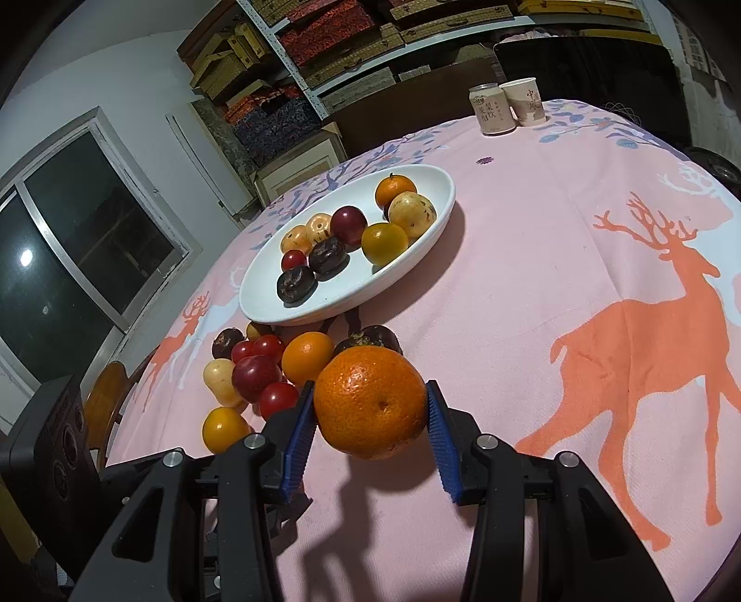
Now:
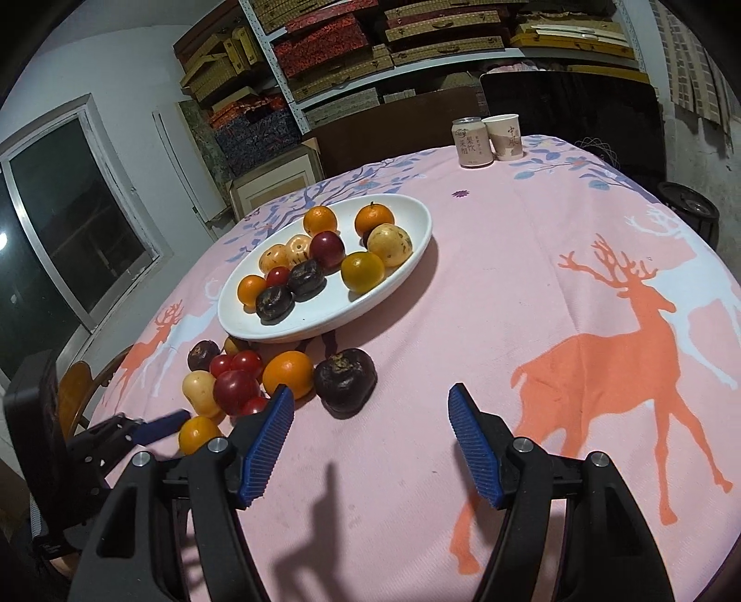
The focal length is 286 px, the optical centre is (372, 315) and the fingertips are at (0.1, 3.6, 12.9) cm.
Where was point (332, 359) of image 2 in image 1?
[353, 338]
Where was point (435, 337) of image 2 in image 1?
[465, 308]
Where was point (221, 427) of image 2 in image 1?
[245, 417]
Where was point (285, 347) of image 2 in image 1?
[307, 328]
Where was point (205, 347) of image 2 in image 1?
[228, 335]
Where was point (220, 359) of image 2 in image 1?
[242, 345]
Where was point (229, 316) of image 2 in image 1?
[250, 302]
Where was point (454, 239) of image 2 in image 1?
[480, 206]
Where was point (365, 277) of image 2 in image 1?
[387, 248]
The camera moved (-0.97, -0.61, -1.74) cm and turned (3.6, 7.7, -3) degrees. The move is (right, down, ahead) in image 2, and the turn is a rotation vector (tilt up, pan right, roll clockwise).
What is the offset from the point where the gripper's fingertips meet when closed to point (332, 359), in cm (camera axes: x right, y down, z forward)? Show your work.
In image 1: (353, 338)
Lens distortion: small
With the camera's turn undone = (353, 338) rotated by (-3.6, -7.7, 3) degrees = (312, 355)
Shift in x = 312 - 332 = -20 px
Pixels from centre = 312 - 372 = -60 px
Depth = (focal length · move right - pixels from centre · move ahead) / shift = (286 · (-0.97) - (-60) · (-1.74)) / (-20) = (-277.42 - 104.4) / (-20) = -381.82 / (-20) = 19.1 cm
Right of the camera = (x - centre x) · depth / focal length = (332 - 372) · 19.1 / 286 = -2.7 cm
Down from the camera = (y - centre y) · depth / focal length = (359 - 315) · 19.1 / 286 = 2.9 cm
From the fingertips = (right, down, depth) - fingertips = (-2.7, 2.9, 19.1) - (0.1, 3.6, 12.9) = (-2.8, -0.7, 6.2) cm
Between the fingers? no
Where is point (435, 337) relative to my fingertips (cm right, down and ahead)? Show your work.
In image 1: (465, 308)
Lens distortion: too large to triangulate
Estimated depth ≈ 20.4 cm
Right of the camera = (x - centre x) · depth / focal length = (435 - 372) · 20.4 / 286 = 4.5 cm
Down from the camera = (y - centre y) · depth / focal length = (337 - 315) · 20.4 / 286 = 1.6 cm
From the fingertips = (right, down, depth) - fingertips = (4.5, 1.6, 20.4) - (0.1, 3.6, 12.9) = (4.4, -2.0, 7.5) cm
Between the fingers? no
